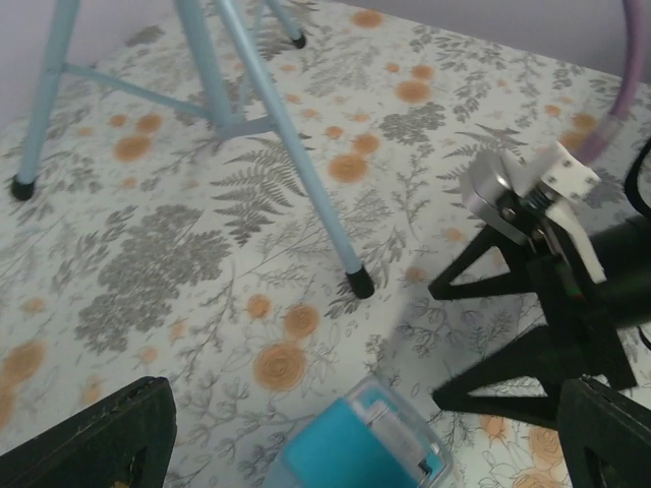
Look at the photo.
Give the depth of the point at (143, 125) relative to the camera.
51.7 centimeters

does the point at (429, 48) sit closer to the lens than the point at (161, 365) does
No

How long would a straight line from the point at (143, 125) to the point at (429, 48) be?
37.1 centimeters

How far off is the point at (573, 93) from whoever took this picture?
50.4 centimeters

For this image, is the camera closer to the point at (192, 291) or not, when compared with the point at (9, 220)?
Yes

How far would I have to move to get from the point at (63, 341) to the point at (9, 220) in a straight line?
15.9 centimeters

